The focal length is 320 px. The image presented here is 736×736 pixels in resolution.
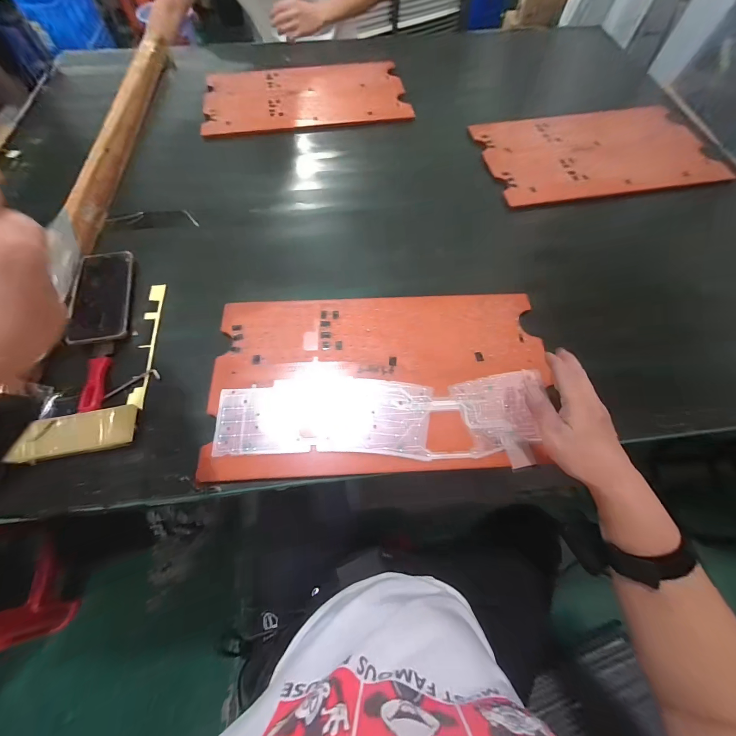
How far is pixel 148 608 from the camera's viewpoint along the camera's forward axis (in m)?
1.015

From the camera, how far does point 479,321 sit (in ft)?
1.566

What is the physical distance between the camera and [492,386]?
0.435 meters

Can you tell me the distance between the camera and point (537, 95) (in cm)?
190.3

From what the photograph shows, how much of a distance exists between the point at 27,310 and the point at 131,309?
0.334m

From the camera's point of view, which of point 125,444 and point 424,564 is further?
point 424,564

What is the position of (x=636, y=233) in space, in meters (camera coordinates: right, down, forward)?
(0.557, -0.279, 0.653)

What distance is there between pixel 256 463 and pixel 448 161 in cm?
70.7

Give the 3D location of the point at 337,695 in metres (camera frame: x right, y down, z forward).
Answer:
(-0.024, 0.261, 0.251)

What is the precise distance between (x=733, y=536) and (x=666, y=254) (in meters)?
1.059

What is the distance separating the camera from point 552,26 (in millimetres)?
1639

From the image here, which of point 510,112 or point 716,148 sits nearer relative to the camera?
point 716,148

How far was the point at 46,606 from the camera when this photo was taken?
3.005 ft

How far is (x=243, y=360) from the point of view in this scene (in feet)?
1.466

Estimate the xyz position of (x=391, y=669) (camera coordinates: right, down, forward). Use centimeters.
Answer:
(2.2, 28.4, 29.7)

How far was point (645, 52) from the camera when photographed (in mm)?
1373

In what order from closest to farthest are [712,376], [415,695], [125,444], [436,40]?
[415,695], [125,444], [712,376], [436,40]

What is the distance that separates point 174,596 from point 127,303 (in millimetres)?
1073

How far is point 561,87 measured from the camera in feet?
5.710

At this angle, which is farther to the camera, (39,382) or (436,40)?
(436,40)

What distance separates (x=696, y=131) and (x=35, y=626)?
6.794 feet

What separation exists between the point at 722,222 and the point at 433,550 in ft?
2.800

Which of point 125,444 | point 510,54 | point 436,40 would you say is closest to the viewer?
point 125,444
